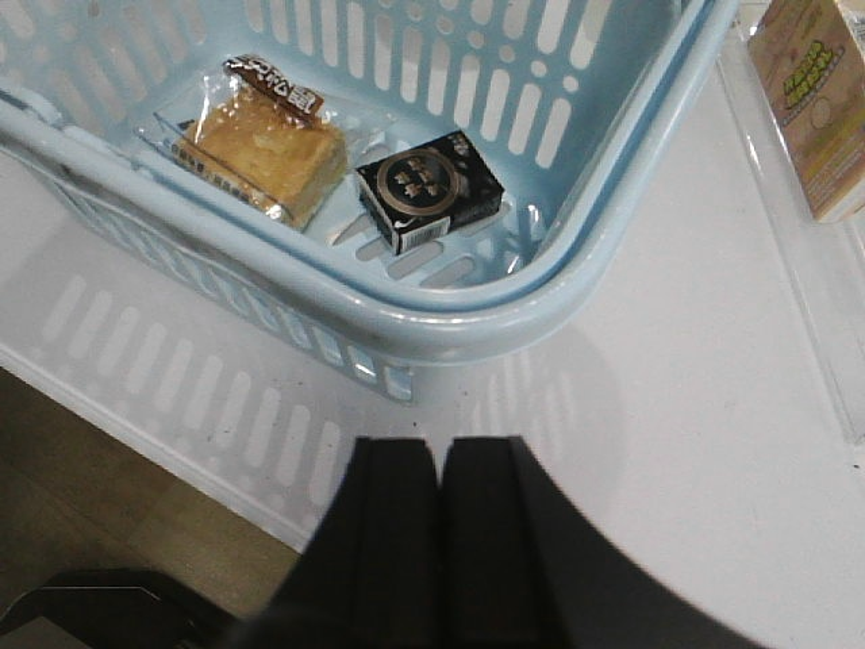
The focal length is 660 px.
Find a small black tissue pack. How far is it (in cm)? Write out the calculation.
Location: (429, 189)
Opposite edges: (370, 214), (487, 167)
Size in the image = √((487 − 370)² + (214 − 167)²) = 126 px
Real size ≈ 7.8 cm
Distance = focal length × real size ÷ size in the image = 660 × 7.8 ÷ 126 = 40.9 cm
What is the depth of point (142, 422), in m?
0.357
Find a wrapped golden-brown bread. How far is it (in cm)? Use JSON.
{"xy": [264, 152], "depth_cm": 37.4}
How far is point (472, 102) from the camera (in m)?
0.402
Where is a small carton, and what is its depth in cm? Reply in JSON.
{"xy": [811, 102], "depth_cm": 42.3}
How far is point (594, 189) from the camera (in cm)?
21.0
